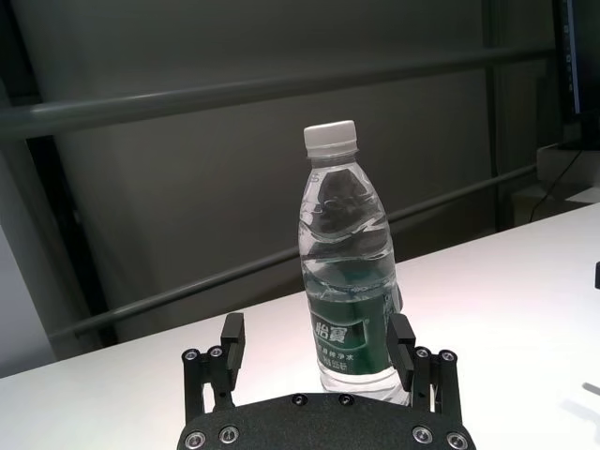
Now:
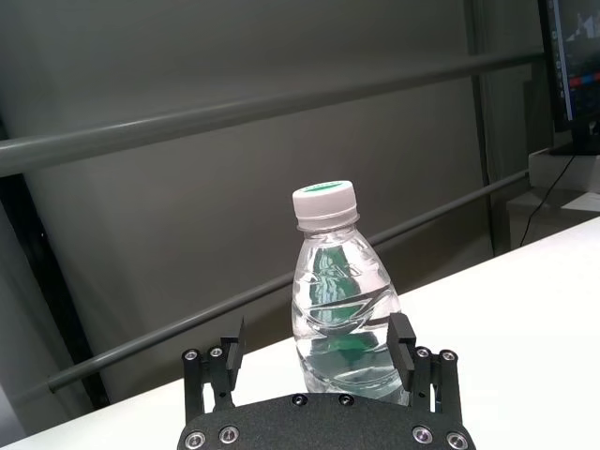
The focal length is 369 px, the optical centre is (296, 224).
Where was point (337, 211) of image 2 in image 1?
[339, 141]
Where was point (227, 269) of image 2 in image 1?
[237, 241]
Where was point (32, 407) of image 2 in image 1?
[59, 341]
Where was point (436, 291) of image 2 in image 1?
[433, 261]
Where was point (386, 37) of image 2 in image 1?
[403, 27]
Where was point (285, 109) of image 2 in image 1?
[301, 88]
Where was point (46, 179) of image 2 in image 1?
[74, 144]
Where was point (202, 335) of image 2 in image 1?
[211, 302]
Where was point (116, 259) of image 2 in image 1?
[134, 223]
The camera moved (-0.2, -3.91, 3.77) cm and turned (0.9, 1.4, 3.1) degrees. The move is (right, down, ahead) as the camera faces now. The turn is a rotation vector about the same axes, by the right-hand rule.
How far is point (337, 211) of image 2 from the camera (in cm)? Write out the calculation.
In image 1: (339, 141)
Lens distortion: small
Without the rotation = (339, 141) rotated by (-0.9, -1.4, -3.1) degrees = (325, 145)
Parallax in y = 145 - 211 = -66 px
Pixels from centre = 145 - 224 = -79 px
Depth = (focal length · move down - pixels from centre · move ahead) / parallax = (369 · (-3.91) - (-79) · 3.77) / (-66) = (-1442.79 - (-297.83)) / (-66) = -1144.96 / (-66) = 17.3 cm
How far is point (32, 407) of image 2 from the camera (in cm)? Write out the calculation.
In image 1: (59, 341)
Lens distortion: small
Without the rotation = (59, 341) rotated by (-0.9, -1.4, -3.1) degrees = (52, 363)
Parallax in y = 363 - 407 = -44 px
Pixels from centre = 363 - 224 = 139 px
Depth = (focal length · move down - pixels from centre · move ahead) / parallax = (369 · (-3.91) - 139 · 3.77) / (-44) = (-1442.79 - 524.03) / (-44) = -1966.82 / (-44) = 44.7 cm
